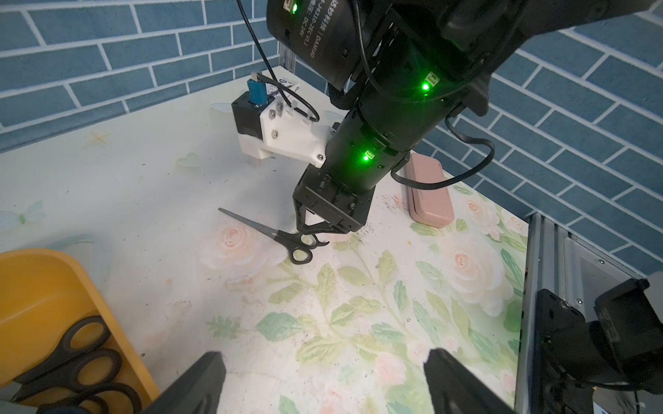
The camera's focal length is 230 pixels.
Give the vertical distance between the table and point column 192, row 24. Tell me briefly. Its height is 0.091 metres.
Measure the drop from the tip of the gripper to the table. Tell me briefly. The tips are 0.183 metres up.
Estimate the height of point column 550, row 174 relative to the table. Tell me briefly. Its height is 0.083 metres.
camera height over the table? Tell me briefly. It's 0.287 metres up.
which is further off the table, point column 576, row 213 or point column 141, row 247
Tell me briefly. It's point column 576, row 213.
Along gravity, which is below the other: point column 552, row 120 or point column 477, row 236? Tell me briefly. Point column 477, row 236 is lower.
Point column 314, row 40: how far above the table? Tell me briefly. Its height is 0.239 metres.
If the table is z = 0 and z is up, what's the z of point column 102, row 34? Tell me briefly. Its height is 0.091 metres.
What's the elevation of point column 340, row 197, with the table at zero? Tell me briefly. Its height is 0.145 metres.
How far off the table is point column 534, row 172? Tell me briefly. Its height is 0.074 metres.
